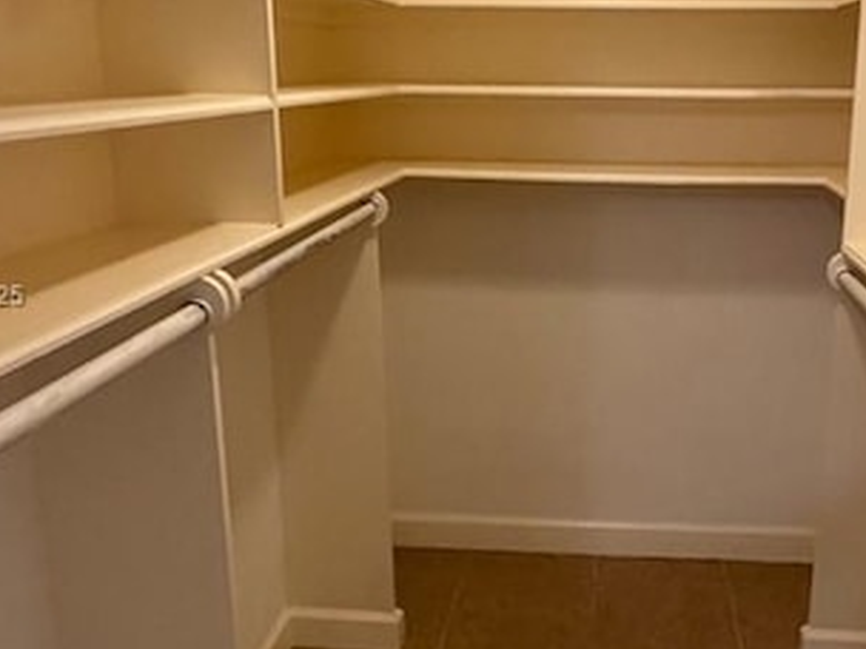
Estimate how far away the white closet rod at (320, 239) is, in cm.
179.5
